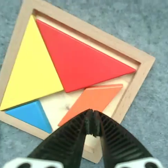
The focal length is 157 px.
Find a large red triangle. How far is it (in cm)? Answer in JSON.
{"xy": [78, 63], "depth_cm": 13.8}
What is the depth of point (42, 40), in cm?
13.5
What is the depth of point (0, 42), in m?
0.146
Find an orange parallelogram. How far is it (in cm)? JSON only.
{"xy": [93, 100], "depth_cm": 14.6}
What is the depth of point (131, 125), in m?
0.158
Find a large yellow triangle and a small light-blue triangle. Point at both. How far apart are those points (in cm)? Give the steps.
Large yellow triangle: at (31, 77), depth: about 14.3 cm
Small light-blue triangle: at (31, 113), depth: about 15.1 cm
Gap in the image plane: about 3.5 cm
Depth gap = 15.1 - 14.3 = 0.8 cm
Distance = sqrt(gap in the image plane^2 + depth gap^2) = sqrt(3.5^2 + 0.8^2) = 3.6 cm
